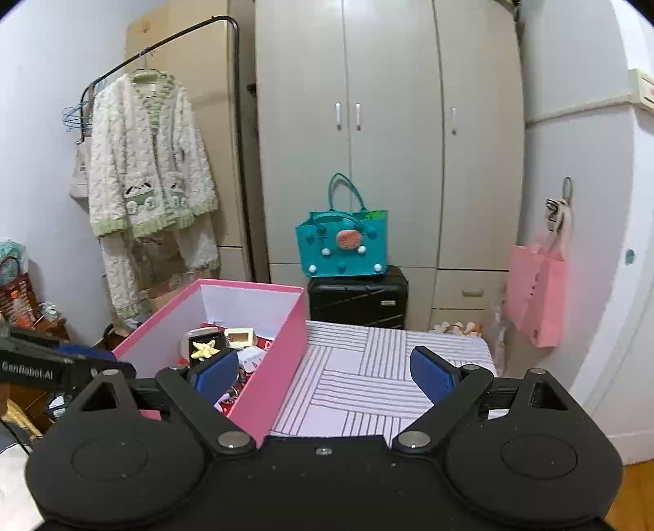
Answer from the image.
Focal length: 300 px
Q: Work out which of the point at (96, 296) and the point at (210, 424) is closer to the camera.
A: The point at (210, 424)
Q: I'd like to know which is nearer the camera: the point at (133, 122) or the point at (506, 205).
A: The point at (133, 122)
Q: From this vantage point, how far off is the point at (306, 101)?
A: 101.7 cm
